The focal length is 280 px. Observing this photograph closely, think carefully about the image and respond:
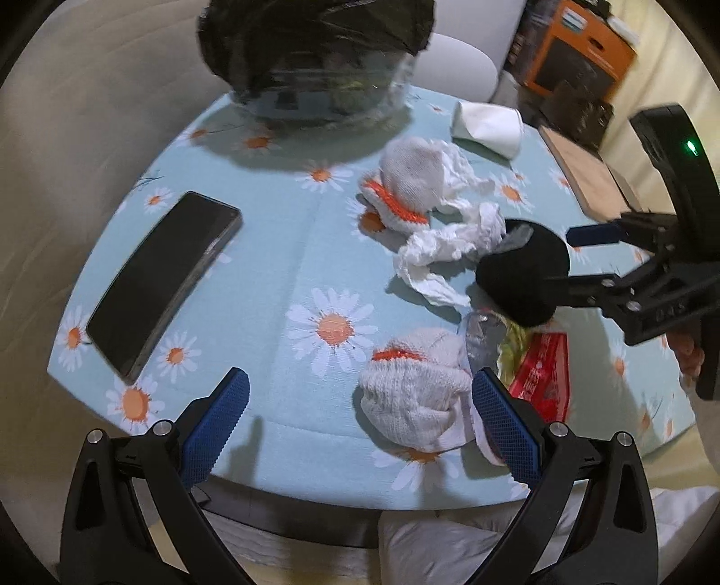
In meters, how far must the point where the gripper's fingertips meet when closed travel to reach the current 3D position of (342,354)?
0.05

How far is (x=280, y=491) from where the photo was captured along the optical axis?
0.431 ft

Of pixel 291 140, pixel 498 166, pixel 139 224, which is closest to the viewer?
pixel 139 224

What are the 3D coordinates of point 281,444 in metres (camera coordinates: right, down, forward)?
(-0.048, 0.092, 0.145)

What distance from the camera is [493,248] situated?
20.0 centimetres

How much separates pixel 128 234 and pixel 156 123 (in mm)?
195

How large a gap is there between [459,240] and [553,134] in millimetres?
465

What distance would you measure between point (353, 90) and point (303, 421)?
283 mm

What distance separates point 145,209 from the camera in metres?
0.21

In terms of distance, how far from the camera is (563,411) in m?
0.15

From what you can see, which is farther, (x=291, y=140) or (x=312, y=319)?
(x=291, y=140)

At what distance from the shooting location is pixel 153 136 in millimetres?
258

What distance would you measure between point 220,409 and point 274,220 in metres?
0.17

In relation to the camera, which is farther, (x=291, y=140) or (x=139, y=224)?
(x=291, y=140)

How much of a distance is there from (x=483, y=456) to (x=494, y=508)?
0.172 feet

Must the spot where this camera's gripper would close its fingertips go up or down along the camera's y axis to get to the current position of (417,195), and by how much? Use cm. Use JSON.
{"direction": "up", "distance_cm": 10.4}

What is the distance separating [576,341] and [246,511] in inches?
32.53

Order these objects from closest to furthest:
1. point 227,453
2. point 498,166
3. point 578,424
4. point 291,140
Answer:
point 227,453, point 578,424, point 291,140, point 498,166

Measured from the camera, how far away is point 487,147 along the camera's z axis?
30.1 cm

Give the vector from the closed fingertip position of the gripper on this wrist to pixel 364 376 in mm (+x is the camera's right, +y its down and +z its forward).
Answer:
(3, 9, 11)

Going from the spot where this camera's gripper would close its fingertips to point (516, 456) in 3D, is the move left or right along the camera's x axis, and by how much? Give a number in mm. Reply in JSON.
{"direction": "right", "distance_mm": 50}

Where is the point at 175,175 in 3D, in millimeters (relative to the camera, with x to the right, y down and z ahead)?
(-206, -131, 240)

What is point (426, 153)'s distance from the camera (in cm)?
17.8

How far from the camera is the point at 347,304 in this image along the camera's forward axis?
0.19 metres

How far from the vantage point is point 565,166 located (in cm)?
33.8

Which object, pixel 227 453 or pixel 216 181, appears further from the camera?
pixel 216 181

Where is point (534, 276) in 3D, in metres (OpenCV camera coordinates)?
(0.118, -0.011, 0.161)
